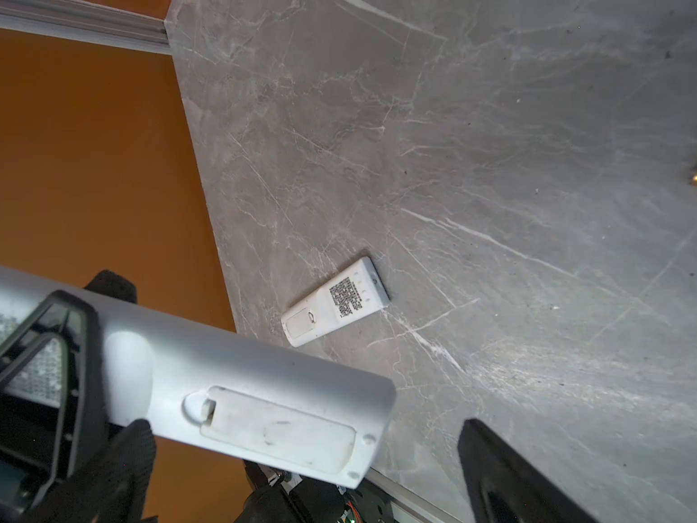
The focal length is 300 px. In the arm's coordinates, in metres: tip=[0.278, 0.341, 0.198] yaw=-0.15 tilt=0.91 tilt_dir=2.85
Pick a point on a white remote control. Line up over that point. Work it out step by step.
White remote control: pixel (352, 295)
Going straight down, the gripper lands at: (524, 279)
Error right in the picture ≈ -0.132 m
Error up in the picture ≈ -0.054 m
Picture right, in the arm's axes = (cos(yaw), sin(yaw)) = (cos(-0.15), sin(-0.15)) = (0.989, -0.149)
Picture up, in the arm's axes = (-sin(yaw), cos(yaw)) = (0.149, 0.989)
Move = error right × picture right + error up × picture up = -0.132 × (0.989, -0.149) + (-0.054) × (0.149, 0.989) = (-0.139, -0.034) m
Goal = tip + move = (0.278, 0.341) + (-0.139, -0.034) = (0.139, 0.307) m
Length of the move = √((-0.139)² + (-0.034)²) = 0.143 m
Lined up to begin with (within 0.02 m)? 0.143 ≥ 0.02, so no
